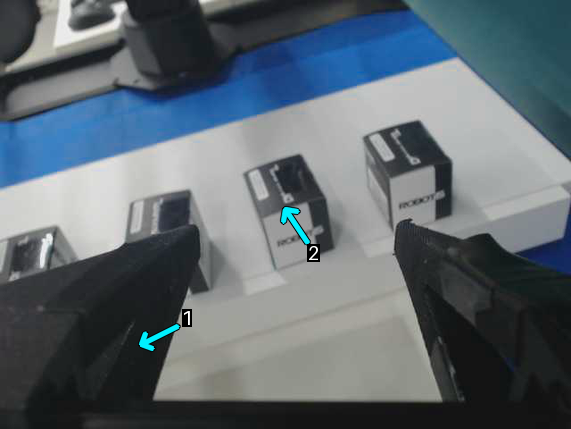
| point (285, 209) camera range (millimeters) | 401 |
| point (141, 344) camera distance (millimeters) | 124 |
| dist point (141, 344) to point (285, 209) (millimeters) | 281 |
